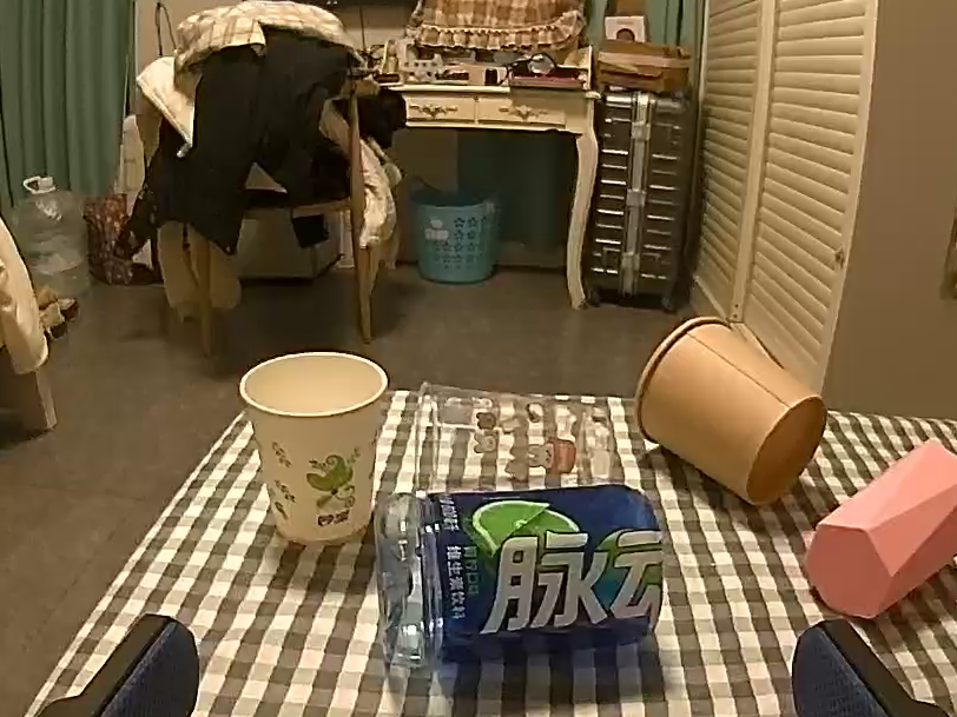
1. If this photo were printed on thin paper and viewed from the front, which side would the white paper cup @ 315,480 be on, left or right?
left
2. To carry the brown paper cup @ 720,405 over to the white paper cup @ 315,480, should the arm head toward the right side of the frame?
no
